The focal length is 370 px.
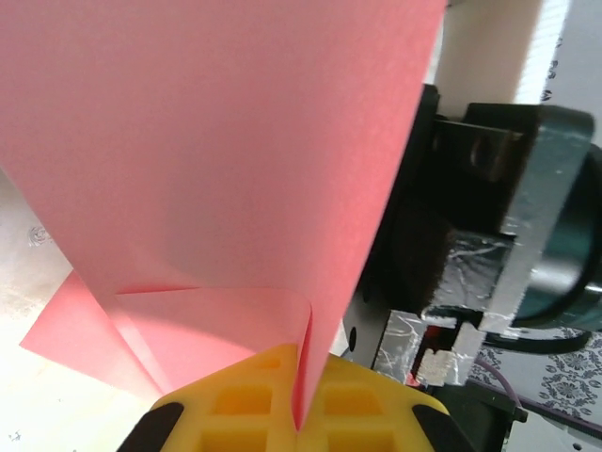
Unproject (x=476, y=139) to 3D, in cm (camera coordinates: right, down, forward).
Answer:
(3.3, -1.6, 6.6)

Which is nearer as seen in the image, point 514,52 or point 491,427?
point 514,52

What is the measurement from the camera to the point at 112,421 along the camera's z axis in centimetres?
17.3

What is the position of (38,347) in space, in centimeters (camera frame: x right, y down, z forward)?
(-9.9, 4.6, 14.1)

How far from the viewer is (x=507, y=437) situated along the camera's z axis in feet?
0.906

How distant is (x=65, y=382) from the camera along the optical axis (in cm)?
15.2

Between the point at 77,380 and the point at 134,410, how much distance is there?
3.8 centimetres

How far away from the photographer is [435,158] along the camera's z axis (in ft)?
0.260

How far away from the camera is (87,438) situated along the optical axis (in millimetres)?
165

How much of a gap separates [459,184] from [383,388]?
4.2 centimetres

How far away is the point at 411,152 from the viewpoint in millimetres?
82

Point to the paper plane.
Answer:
(216, 159)

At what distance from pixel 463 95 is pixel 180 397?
96mm

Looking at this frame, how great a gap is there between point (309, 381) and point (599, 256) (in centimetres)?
7.0

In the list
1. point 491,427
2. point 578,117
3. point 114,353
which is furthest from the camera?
point 491,427

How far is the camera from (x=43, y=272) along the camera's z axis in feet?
0.451

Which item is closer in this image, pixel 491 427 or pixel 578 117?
pixel 578 117

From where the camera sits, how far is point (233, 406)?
7.2 cm
